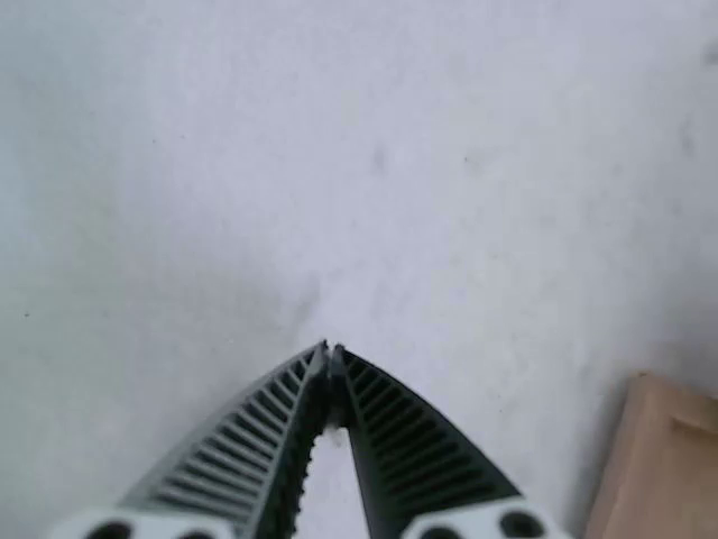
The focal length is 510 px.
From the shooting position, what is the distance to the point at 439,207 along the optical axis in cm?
15.0

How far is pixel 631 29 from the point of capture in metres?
0.152

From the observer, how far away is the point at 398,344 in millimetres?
150

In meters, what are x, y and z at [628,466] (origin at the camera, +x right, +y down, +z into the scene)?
(0.078, 0.056, 0.141)

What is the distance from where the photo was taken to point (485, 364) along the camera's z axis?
0.150 meters

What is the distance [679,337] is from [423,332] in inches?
2.90

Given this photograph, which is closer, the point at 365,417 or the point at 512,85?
the point at 365,417

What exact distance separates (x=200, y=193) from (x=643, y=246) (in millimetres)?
131

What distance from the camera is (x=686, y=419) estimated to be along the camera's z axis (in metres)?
0.142

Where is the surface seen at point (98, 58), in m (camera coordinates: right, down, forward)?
(-0.074, -0.060, 0.151)

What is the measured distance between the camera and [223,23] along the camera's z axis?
0.497 feet

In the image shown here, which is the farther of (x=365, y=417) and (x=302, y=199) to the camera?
(x=302, y=199)

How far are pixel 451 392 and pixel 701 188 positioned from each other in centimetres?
9.5

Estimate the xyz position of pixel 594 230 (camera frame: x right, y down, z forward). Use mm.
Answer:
(72, -10, 150)

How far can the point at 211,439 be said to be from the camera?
3.98 inches

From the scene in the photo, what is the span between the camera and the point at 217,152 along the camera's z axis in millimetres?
151

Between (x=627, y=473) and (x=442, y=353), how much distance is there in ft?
0.195

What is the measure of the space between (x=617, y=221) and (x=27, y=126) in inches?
6.92

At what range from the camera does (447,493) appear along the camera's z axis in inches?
3.52

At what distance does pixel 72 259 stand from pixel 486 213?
0.402 ft
